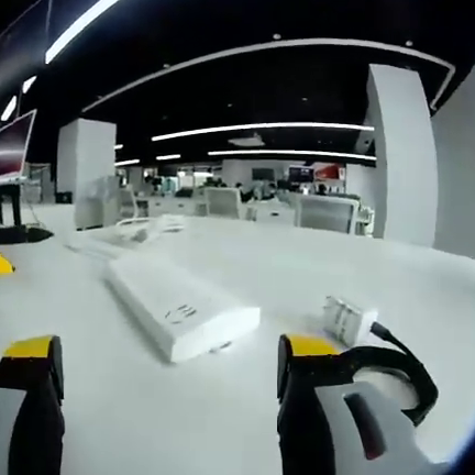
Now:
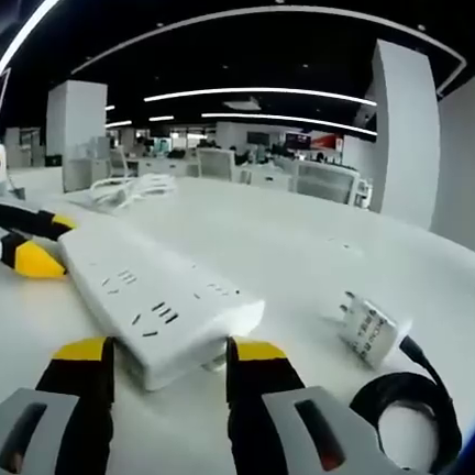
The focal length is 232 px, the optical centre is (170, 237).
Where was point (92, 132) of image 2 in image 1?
[103, 171]
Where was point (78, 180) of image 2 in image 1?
[91, 218]
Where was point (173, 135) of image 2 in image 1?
[180, 174]
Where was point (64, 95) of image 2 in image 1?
[75, 133]
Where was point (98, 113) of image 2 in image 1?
[108, 152]
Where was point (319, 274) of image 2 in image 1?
[310, 289]
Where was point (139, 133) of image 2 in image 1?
[146, 172]
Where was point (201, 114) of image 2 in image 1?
[207, 153]
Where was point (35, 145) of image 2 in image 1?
[46, 181]
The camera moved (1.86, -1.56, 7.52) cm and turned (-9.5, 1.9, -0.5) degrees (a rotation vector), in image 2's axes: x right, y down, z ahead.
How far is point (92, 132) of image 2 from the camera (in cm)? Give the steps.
In image 1: (103, 171)
Lens distortion: too large to triangulate
Depth ~ 379.7 cm
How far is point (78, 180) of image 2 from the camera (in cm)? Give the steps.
In image 1: (91, 218)
Lens distortion: too large to triangulate
Depth ~ 364.0 cm
